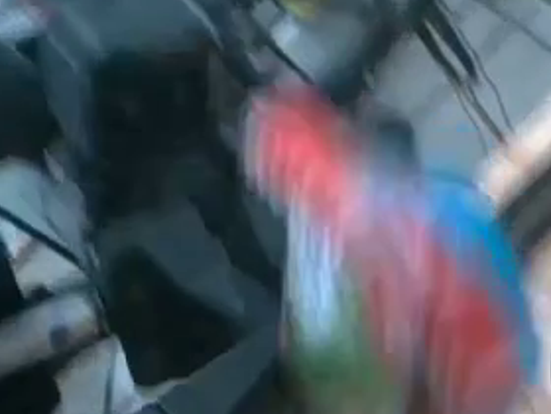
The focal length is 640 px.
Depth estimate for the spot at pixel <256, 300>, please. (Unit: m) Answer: 0.177 m.
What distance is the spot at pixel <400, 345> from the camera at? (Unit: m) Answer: 0.088 m.
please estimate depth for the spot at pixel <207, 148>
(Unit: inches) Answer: 9.1 in.
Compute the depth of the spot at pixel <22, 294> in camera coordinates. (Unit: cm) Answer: 20.1 cm.
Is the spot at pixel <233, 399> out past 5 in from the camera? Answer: No.
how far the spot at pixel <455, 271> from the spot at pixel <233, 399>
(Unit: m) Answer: 0.034 m.
